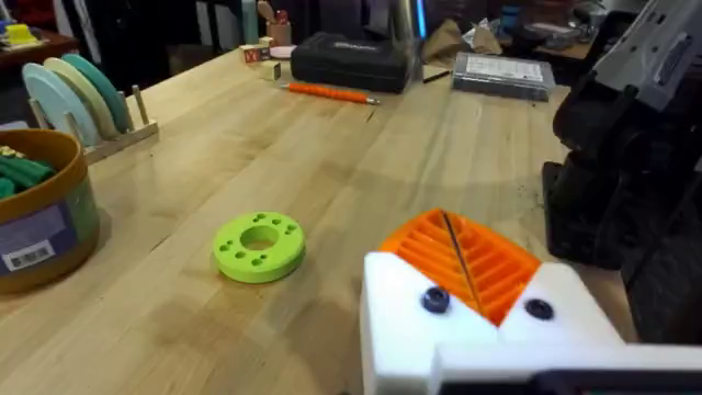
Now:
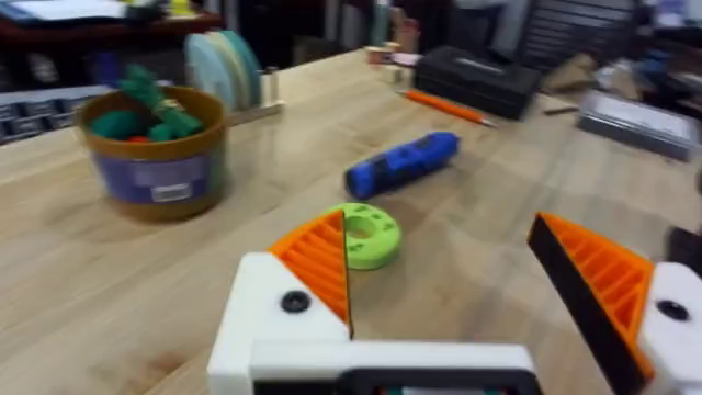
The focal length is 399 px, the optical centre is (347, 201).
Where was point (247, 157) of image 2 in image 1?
[124, 190]
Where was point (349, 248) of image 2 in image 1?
[255, 262]
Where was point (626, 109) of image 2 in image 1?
[491, 64]
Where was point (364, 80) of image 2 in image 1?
[243, 81]
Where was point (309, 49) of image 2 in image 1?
[186, 58]
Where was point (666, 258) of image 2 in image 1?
[546, 193]
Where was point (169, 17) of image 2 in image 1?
[9, 47]
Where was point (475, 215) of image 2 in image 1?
[375, 195]
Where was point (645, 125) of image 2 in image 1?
[508, 76]
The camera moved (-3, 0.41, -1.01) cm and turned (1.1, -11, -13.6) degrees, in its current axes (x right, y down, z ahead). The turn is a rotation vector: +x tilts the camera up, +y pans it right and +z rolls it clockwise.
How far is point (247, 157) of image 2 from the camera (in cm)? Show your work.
In image 1: (124, 190)
Lens distortion: small
With the camera's turn undone = (124, 190) rotated by (-1.1, 11, 13.6) degrees = (222, 159)
Shift in x = 222 - 247 = -25 px
Pixels from centre = 222 - 347 = -125 px
Depth = (focal length × move right - pixels from centre × move ahead) / shift = (399 × (-3) - (-125) × (-1.01)) / (-25) = (-1197 - 126.25) / (-25) = -1323.25 / (-25) = 52.9 cm
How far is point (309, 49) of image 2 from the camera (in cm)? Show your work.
In image 1: (186, 58)
Lens distortion: small
With the camera's turn undone = (186, 58) rotated by (-1.1, 11, 13.6) degrees = (304, 50)
Shift in x = 304 - 309 = -5 px, too small to triangulate
Estimated depth ≈ 237.2 cm
